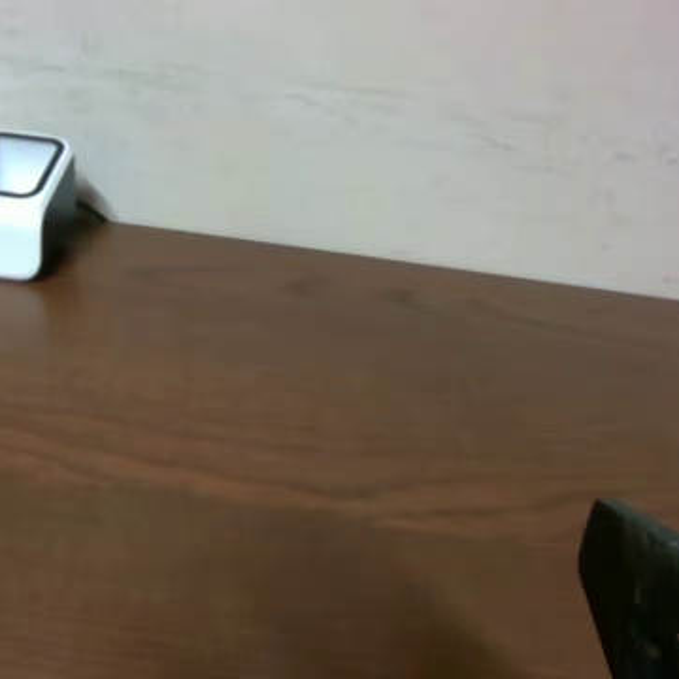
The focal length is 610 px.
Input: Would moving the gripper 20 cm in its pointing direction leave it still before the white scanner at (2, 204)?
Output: yes
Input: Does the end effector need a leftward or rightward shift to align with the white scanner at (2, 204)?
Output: left
